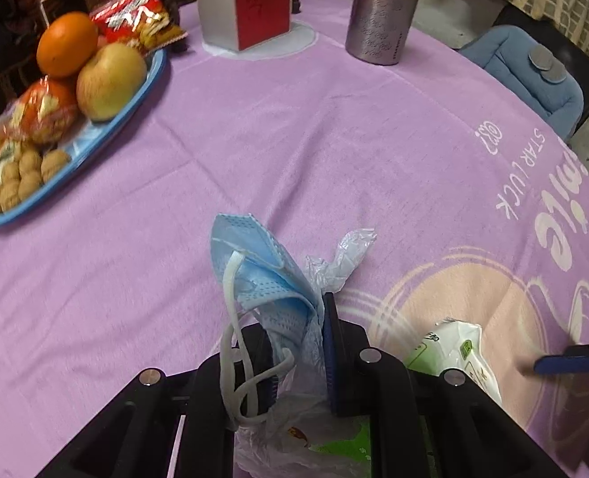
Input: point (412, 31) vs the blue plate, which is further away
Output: point (412, 31)
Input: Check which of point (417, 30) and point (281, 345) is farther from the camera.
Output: point (417, 30)
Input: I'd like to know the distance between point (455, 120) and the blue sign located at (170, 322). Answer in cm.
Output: blue sign not visible
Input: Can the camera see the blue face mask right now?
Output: yes
